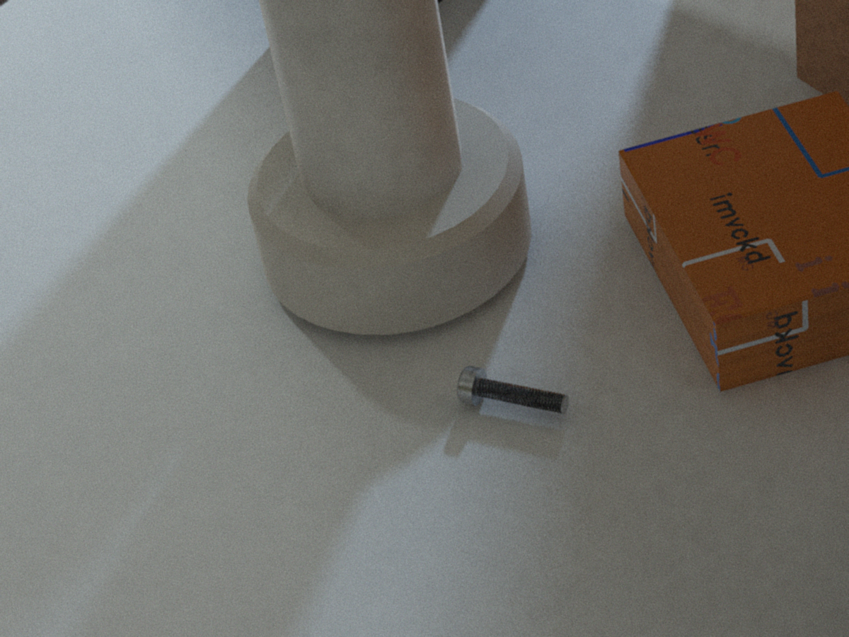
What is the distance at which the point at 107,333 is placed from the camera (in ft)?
2.16

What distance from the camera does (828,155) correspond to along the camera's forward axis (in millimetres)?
629

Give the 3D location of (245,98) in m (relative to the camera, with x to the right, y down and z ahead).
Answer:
(-0.065, -0.080, 0.746)

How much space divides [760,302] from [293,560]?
0.15 meters

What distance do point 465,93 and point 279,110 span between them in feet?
0.22

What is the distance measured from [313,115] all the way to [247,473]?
10.7cm

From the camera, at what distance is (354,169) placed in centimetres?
61.5

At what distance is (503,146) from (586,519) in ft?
0.44

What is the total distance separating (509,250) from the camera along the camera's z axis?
63.9cm

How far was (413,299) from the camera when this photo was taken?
2.051 ft

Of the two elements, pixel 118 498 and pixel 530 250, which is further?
pixel 530 250

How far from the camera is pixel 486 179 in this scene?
2.079 ft

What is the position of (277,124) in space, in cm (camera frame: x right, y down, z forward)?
(-5.2, -6.9, 73.1)

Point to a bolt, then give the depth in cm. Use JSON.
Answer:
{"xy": [506, 392], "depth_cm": 60.3}

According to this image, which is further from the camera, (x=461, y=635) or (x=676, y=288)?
(x=676, y=288)

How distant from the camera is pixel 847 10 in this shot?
0.66 m

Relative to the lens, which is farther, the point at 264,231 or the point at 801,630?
the point at 264,231

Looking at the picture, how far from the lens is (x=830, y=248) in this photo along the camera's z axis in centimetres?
59.8
